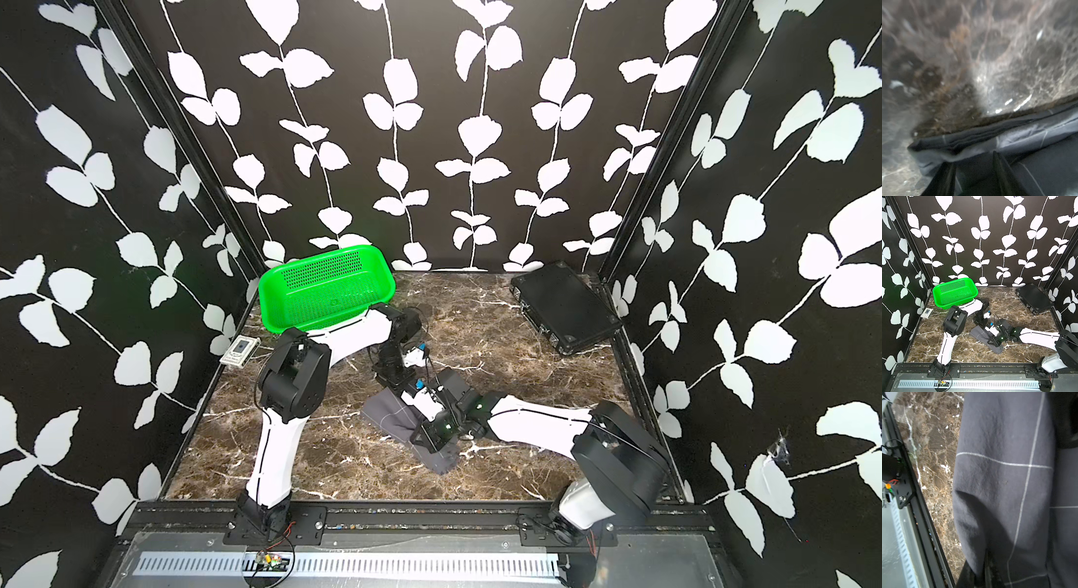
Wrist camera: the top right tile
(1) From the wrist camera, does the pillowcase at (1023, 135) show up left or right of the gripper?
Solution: Right
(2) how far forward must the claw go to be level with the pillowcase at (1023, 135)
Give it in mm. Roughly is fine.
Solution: 8 millimeters
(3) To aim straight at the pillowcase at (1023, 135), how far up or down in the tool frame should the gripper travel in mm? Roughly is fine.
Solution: 16 millimeters up
